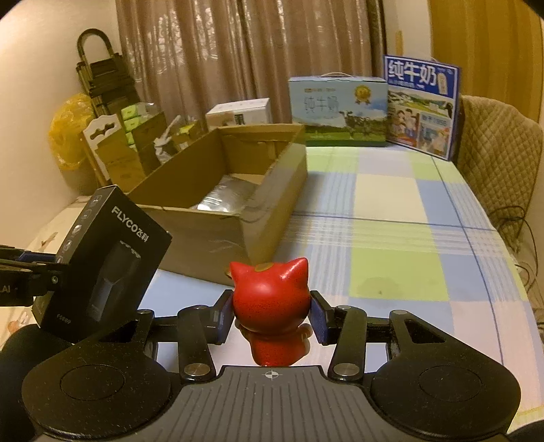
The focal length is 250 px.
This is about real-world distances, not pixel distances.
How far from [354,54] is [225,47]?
0.822m

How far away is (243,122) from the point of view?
679mm

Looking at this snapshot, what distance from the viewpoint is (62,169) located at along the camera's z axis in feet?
3.979

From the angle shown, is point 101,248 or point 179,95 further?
point 179,95

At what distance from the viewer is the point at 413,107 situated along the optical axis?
0.565 metres

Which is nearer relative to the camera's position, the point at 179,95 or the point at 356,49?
the point at 356,49

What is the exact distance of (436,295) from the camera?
0.946 ft

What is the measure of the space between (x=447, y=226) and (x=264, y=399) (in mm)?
472

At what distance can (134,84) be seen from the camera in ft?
5.196

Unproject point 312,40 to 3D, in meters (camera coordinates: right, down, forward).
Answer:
(0.245, -1.183, 1.196)

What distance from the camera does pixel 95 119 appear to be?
3.798 feet

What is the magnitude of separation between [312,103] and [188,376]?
0.701 meters

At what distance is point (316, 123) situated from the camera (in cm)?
65.5

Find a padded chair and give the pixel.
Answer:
[500, 163]

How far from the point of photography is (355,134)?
0.655 meters

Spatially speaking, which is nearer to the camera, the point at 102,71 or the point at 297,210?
the point at 297,210

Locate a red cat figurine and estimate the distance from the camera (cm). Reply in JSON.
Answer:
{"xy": [272, 306], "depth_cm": 11.2}

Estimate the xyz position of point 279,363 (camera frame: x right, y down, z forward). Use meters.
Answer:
(0.004, 0.067, 0.122)

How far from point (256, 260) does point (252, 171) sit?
342mm

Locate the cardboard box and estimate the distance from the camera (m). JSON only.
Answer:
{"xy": [211, 235], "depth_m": 0.290}
